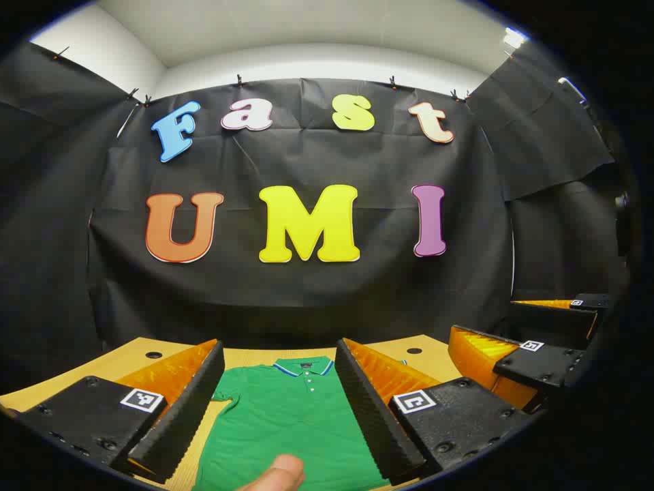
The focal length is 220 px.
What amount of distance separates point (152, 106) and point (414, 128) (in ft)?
3.967

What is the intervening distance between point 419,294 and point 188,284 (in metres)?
0.813

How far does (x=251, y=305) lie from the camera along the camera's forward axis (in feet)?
2.066

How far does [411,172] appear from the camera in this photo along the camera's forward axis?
0.761 meters

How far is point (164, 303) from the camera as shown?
56.5cm

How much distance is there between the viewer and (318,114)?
28.53 inches

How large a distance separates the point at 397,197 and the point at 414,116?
0.514 meters

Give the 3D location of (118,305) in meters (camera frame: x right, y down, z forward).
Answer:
(-0.762, 0.258, 0.504)

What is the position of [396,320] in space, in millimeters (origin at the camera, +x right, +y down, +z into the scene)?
(260, 303, 723)

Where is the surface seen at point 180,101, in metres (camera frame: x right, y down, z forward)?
(-0.616, -0.757, 0.606)

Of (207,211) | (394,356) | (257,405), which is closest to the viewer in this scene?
(257,405)

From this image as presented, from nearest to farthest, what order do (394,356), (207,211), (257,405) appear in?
1. (257,405)
2. (394,356)
3. (207,211)

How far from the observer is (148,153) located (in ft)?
1.901

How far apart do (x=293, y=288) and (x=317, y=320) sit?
143 millimetres

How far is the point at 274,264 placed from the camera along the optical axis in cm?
65.6

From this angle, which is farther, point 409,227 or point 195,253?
point 409,227

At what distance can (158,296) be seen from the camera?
56.0 centimetres

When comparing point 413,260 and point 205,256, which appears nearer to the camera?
point 205,256

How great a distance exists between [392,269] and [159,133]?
1.106 meters

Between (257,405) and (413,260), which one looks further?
(413,260)

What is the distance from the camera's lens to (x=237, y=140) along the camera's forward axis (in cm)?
67.7

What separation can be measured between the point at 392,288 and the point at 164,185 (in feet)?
3.035

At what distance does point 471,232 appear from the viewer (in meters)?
0.745
